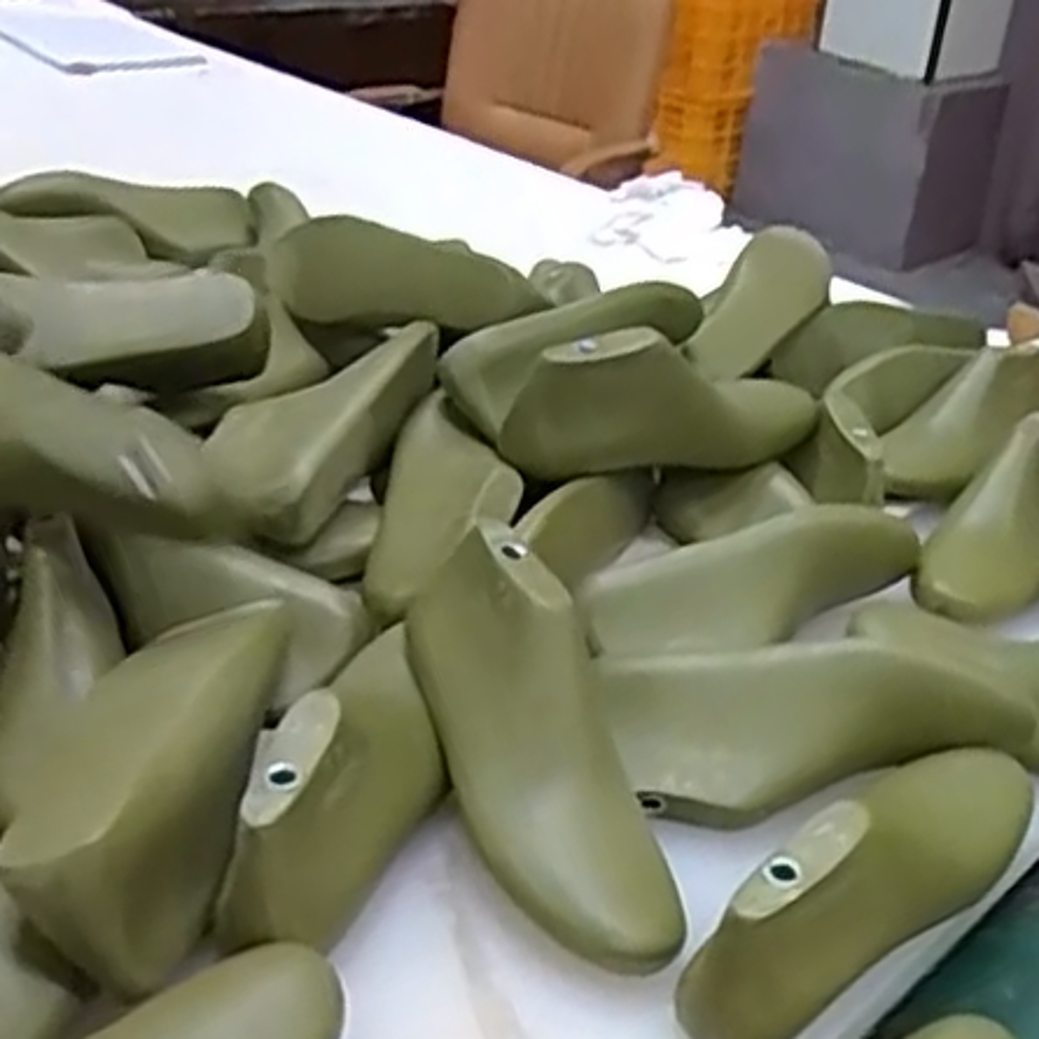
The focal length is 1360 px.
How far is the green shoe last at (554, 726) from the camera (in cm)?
66.4
